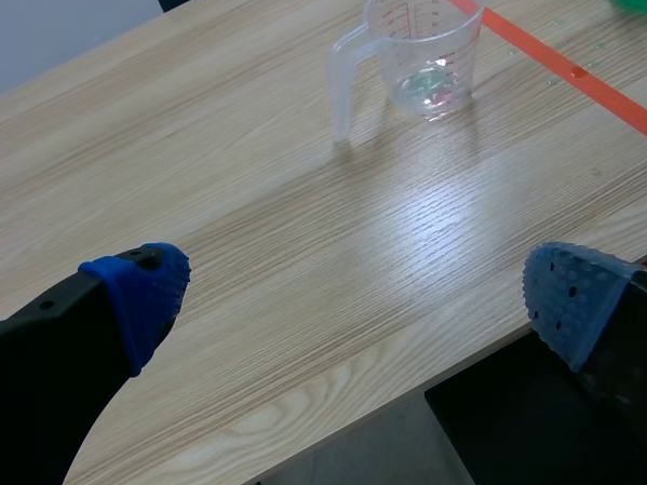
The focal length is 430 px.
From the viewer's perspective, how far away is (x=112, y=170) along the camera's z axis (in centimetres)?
43.4

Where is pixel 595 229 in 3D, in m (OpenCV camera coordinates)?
(0.186, -0.009, 0.288)

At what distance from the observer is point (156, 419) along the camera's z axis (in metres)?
0.288

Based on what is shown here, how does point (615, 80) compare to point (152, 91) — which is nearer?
point (615, 80)

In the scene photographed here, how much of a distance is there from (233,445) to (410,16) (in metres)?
0.366

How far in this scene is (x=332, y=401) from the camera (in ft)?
0.883

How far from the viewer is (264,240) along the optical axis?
34.6 cm

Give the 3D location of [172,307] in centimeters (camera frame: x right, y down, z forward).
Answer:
(-3.7, 1.6, 10.3)

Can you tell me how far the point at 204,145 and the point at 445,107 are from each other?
23.2cm

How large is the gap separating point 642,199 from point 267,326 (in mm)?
277

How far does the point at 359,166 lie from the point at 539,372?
11.41 inches

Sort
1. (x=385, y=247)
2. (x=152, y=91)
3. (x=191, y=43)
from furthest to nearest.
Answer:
(x=191, y=43) > (x=152, y=91) > (x=385, y=247)

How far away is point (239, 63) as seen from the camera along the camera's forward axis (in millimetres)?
483

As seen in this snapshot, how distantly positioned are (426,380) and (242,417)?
12.1cm

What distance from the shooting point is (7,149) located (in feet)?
1.629

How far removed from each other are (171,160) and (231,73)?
0.129m

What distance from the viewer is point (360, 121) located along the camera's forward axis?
1.285ft

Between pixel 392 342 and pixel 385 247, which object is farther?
pixel 385 247

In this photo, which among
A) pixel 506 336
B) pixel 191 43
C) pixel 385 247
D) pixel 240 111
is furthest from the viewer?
pixel 191 43

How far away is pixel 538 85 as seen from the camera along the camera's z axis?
365 millimetres

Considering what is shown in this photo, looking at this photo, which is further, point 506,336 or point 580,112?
point 580,112

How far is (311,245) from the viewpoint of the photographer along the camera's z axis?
334 mm

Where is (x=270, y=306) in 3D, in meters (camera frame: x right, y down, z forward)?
(-0.039, 0.047, 0.314)
